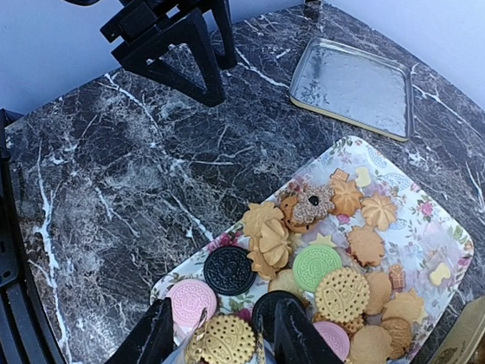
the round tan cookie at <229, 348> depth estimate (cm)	20.9
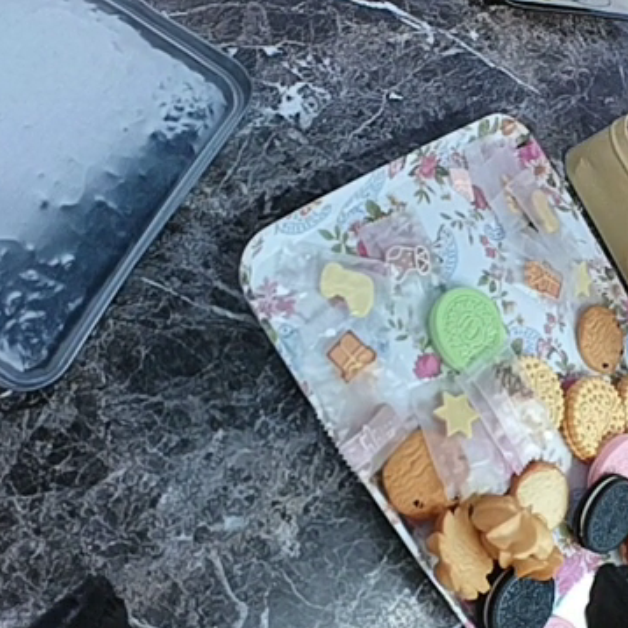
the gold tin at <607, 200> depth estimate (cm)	36.4
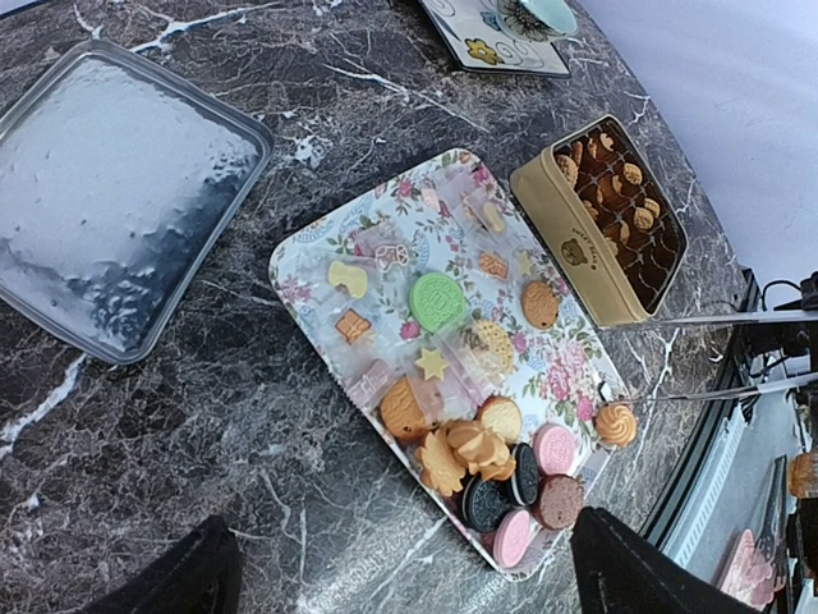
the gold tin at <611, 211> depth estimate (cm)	39.0
